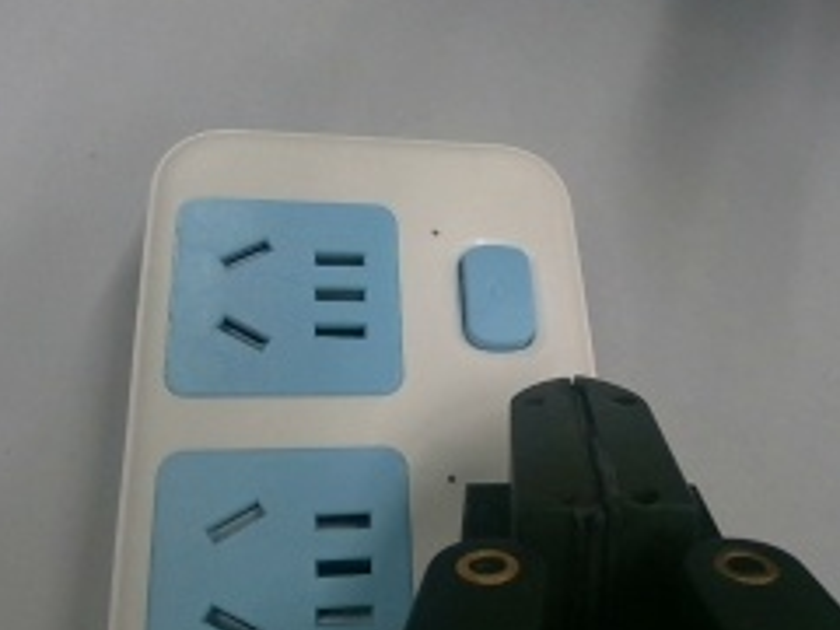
If a reach ended at the power strip instead of the blue button at (498, 299), which way must the arm go to fix it, left or right? right
If you reflected this image in a mirror held along its bottom edge, would the reflection show the blue button at (498, 299) to the left or right of the power strip? right
